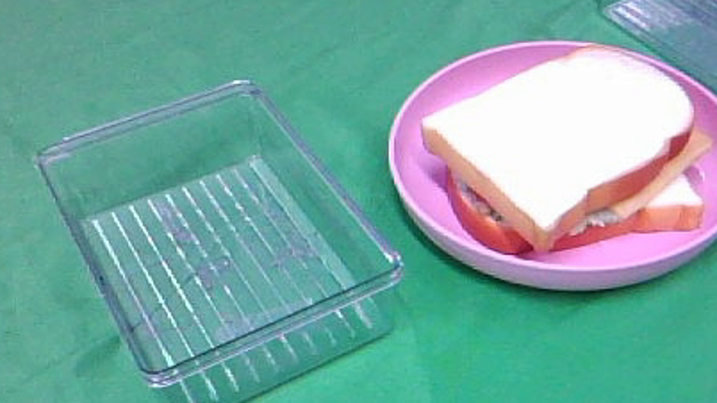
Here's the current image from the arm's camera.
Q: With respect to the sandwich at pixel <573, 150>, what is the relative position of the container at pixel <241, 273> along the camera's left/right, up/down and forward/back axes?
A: Left 18.5 centimeters, then down 6.7 centimeters, then forward 0.9 centimeters.
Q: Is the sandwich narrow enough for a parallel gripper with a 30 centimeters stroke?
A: Yes.
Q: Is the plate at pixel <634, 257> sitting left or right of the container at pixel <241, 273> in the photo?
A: Right.
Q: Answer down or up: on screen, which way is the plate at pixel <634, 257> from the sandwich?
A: Down.
